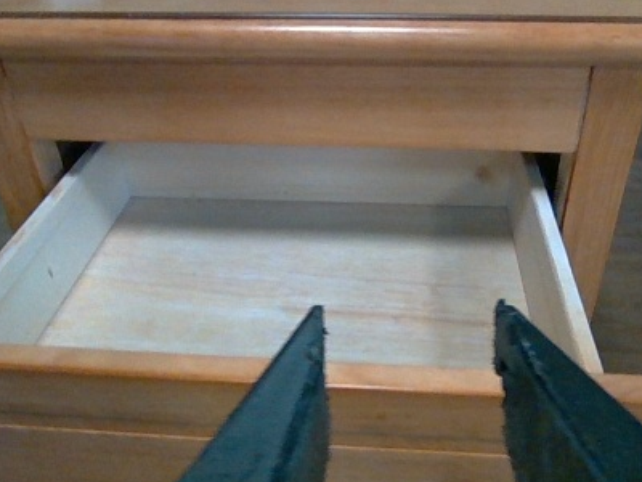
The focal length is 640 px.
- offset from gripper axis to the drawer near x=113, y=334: left: 166mm / down: 235mm
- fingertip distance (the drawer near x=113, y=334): 375mm
